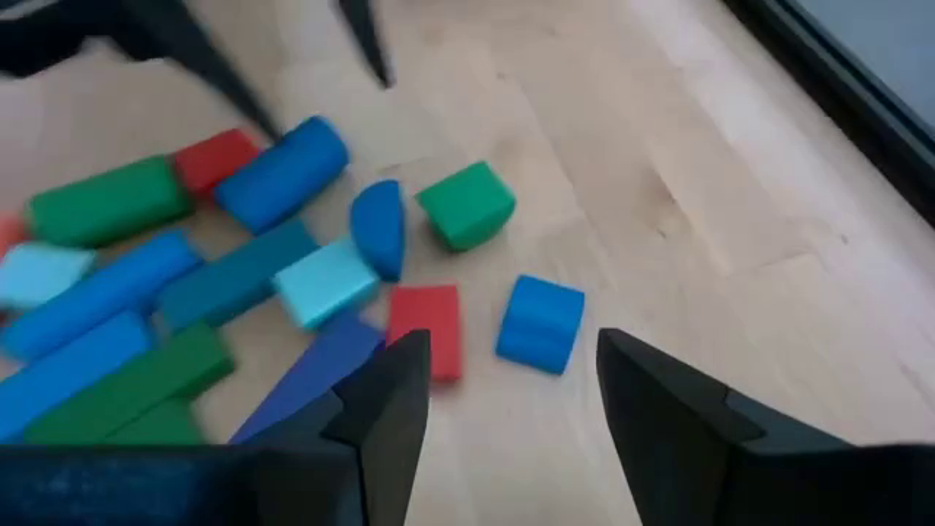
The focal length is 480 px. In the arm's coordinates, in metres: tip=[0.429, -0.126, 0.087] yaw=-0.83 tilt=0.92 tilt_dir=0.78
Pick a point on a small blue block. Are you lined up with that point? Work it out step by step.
Small blue block: pixel (547, 304)
Going straight down, the gripper lands at: (510, 437)
Gap right in the picture: about 0.016 m
Gap up in the picture: about 0.047 m
Picture right, in the arm's axes = (cos(yaw), sin(yaw)) = (cos(-0.83), sin(-0.83)) = (0.675, -0.738)
Picture up, in the arm's axes = (-sin(yaw), cos(yaw)) = (0.738, 0.675)
Move = gap right * picture right + gap up * picture up = 0.016 * (0.675, -0.738) + 0.047 * (0.738, 0.675) = (0.045, 0.020) m
Target = tip + move = (0.429, -0.126) + (0.045, 0.020) = (0.474, -0.106) m
Distance to move = sqrt(0.045^2 + 0.020^2) = 0.049 m
Lined up (within 0.02 m)? 0.049 >= 0.02, so no
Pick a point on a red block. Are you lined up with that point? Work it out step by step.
Red block: pixel (209, 161)
Going straight down, the gripper lands at: (510, 437)
Gap right in the picture: about -0.143 m
Gap up in the picture: about 0.124 m
Picture right, in the arm's axes = (cos(yaw), sin(yaw)) = (cos(-0.83), sin(-0.83)) = (0.675, -0.738)
Picture up, in the arm's axes = (-sin(yaw), cos(yaw)) = (0.738, 0.675)
Move = gap right * picture right + gap up * picture up = -0.143 * (0.675, -0.738) + 0.124 * (0.738, 0.675) = (-0.005, 0.189) m
Target = tip + move = (0.429, -0.126) + (-0.005, 0.189) = (0.424, 0.063) m
Distance to move = sqrt((-0.005)^2 + 0.189^2) = 0.189 m
Lined up (within 0.02 m)? 0.189 >= 0.02, so no
